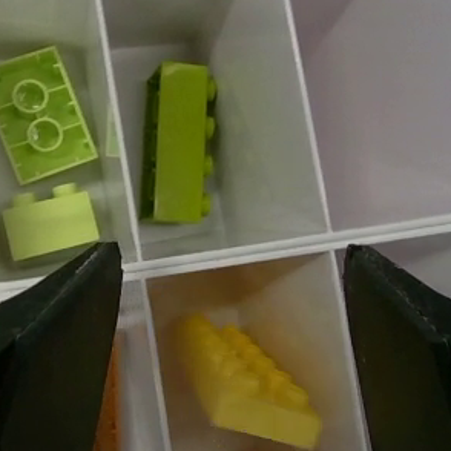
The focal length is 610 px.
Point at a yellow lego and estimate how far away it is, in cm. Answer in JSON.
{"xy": [246, 396], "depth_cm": 19.7}
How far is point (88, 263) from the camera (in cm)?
13.0
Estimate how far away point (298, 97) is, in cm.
17.0
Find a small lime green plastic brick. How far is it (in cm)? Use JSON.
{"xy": [28, 91], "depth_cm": 23.4}
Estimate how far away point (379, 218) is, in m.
0.222
